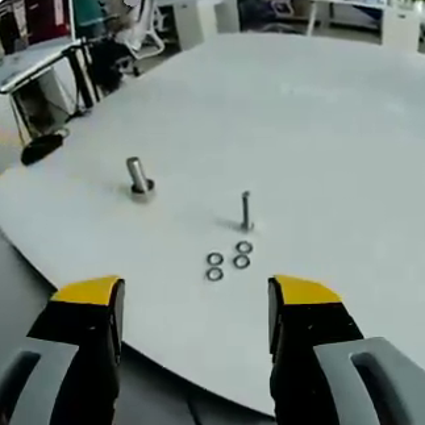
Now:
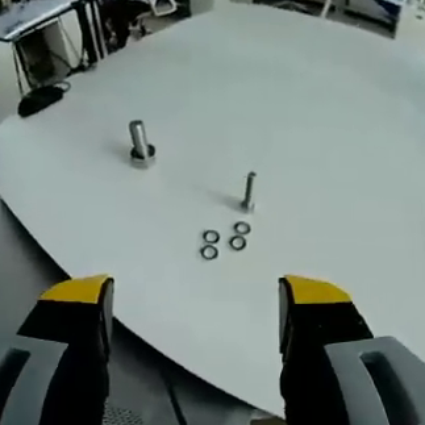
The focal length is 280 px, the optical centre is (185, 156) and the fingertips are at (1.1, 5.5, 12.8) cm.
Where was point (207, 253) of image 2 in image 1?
[213, 275]
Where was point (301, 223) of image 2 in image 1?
[302, 234]
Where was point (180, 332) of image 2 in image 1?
[195, 354]
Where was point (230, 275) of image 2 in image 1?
[236, 295]
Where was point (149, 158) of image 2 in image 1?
[149, 192]
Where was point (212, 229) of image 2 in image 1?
[215, 252]
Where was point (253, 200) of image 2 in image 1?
[252, 219]
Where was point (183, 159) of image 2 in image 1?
[182, 188]
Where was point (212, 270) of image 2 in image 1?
[218, 291]
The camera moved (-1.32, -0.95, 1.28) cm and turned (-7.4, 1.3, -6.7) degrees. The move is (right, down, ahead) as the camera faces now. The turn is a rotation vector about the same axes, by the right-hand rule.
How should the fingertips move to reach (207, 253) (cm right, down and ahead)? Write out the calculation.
In image 1: (213, 275)
Lens distortion: too large to triangulate
Estimated depth: about 27.9 cm
Right of the camera: about 2.3 cm
Down from the camera: about 10.2 cm
Offset = (right, down, depth) - fingertips = (2.3, 10.2, 27.9) - (1.1, 5.5, 12.8) = (1.2, 4.7, 15.1) cm
Is that point where the fingertips would close? no
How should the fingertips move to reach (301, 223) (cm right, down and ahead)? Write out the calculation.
In image 1: (302, 234)
Lens distortion: large, but it has little effect on this depth
Corrected for the turn = (302, 234) rotated by (7.4, -1.3, 6.7) degrees = (284, 208)
Disparity in x = 284 - 301 = -17 px
Pixels from centre = 284 - 185 = 99 px
Depth = (focal length * move right - pixels from centre * move ahead) / disparity = (280 * (-1.32) - 99 * 1.28) / (-17) = (-369.6 - 126.72) / (-17) = -496.32 / (-17) = 29.2 cm
Right of the camera: about 13.3 cm
Down from the camera: about 7.6 cm
Offset = (right, down, depth) - fingertips = (13.3, 7.6, 29.2) - (1.1, 5.5, 12.8) = (12.2, 2.1, 16.4) cm
Is that point where the fingertips would close? no
